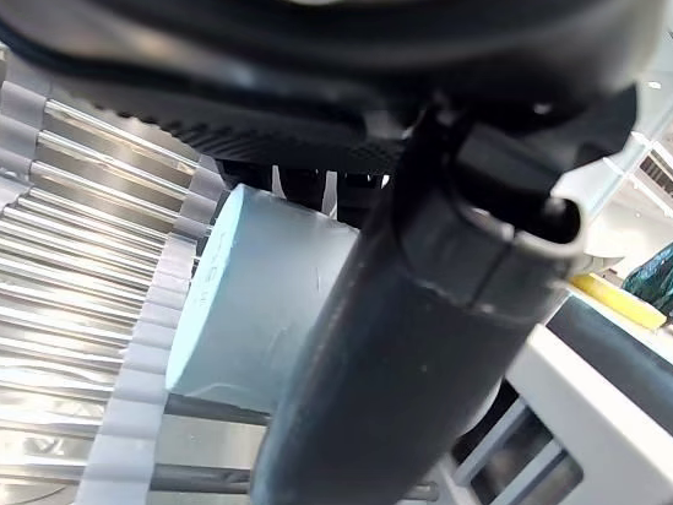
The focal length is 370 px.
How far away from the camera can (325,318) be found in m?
0.063

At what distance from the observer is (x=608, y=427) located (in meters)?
0.126

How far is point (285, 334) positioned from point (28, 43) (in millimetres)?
71

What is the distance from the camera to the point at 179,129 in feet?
0.213

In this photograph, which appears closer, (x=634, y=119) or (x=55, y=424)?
(x=634, y=119)

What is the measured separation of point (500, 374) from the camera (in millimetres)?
58

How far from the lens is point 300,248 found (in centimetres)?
10.3

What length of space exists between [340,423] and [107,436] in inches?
3.38

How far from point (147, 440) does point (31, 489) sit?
34mm

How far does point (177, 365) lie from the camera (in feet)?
0.339

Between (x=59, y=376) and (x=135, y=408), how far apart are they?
1.84 inches

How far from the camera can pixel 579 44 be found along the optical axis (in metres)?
0.041

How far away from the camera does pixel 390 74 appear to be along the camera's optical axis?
0.046m

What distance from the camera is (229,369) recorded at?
0.095m

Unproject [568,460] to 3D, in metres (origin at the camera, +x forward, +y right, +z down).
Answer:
(0.130, 0.085, 0.077)

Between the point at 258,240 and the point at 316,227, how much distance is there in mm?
17

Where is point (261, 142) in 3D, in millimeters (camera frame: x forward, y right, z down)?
(72, -14, -21)

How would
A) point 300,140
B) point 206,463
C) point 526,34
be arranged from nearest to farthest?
point 526,34 → point 300,140 → point 206,463

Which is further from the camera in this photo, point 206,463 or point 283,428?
point 206,463

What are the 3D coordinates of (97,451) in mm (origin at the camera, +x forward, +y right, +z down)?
(107, -66, 55)

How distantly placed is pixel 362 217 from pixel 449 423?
0.241 feet

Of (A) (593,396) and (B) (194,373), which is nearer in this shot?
(B) (194,373)

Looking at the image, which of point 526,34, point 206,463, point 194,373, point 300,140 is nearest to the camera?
point 526,34
